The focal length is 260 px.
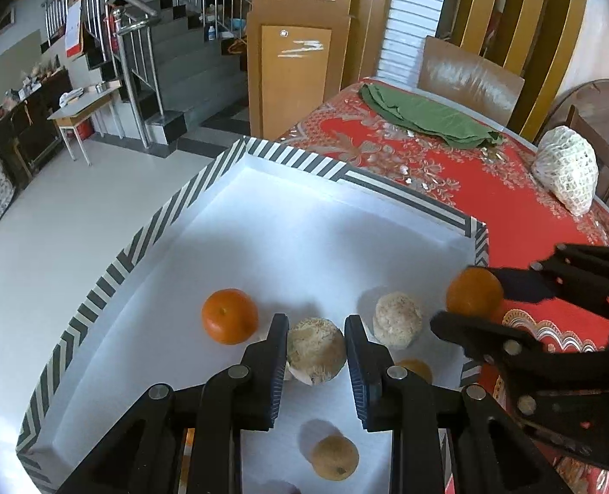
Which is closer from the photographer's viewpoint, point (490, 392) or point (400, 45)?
point (490, 392)

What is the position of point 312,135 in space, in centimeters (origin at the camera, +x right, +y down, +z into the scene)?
(0.9, -13.4, 29.7)

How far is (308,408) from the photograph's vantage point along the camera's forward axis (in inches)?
5.00

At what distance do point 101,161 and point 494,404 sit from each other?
93.42 inches

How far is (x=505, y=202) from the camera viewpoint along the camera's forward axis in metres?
0.259

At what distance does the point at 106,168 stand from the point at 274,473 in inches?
84.64

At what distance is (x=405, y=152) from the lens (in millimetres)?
292

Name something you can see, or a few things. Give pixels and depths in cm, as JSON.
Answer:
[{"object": "chair", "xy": [469, 79], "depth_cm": 66.4}, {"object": "pale rough round fruit", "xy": [315, 350], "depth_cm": 10.6}, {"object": "white striped-rim box", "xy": [156, 233], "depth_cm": 16.5}, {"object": "small tan fruit", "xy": [335, 458], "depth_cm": 9.5}, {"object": "green cloth", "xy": [426, 118], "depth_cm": 34.0}]

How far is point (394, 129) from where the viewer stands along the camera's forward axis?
330 mm

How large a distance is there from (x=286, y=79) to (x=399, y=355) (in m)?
1.087

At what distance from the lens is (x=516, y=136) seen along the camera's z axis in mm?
432

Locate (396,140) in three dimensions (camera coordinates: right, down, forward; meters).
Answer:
(0.117, -0.139, 0.309)

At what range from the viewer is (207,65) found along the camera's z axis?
75.22 inches

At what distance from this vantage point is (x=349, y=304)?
16.8cm

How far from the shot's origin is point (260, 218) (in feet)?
0.681

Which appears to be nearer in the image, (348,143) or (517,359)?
(517,359)

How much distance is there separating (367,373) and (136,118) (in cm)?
204.7

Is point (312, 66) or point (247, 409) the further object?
point (312, 66)
